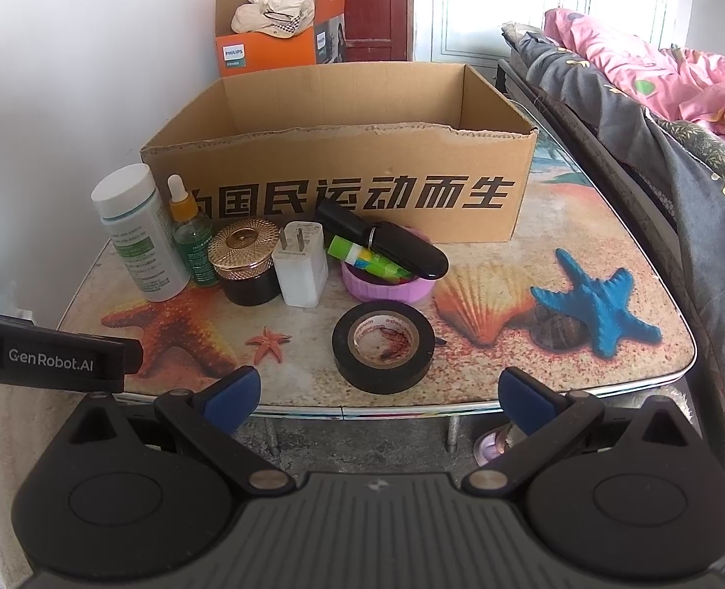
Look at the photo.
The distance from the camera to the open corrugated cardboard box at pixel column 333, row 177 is 26.8 centimeters.
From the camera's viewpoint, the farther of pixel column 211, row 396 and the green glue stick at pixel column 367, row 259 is the green glue stick at pixel column 367, row 259.
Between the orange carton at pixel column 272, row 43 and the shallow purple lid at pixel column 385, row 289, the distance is 131.6 centimeters.
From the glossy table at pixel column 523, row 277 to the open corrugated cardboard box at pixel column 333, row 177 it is 17.3 centimeters.
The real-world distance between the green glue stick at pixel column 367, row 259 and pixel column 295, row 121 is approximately 27.3 centimeters.
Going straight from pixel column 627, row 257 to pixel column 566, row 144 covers 53.1 centimeters.
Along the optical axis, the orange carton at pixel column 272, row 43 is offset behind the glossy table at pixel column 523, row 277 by 83.7 centimeters.
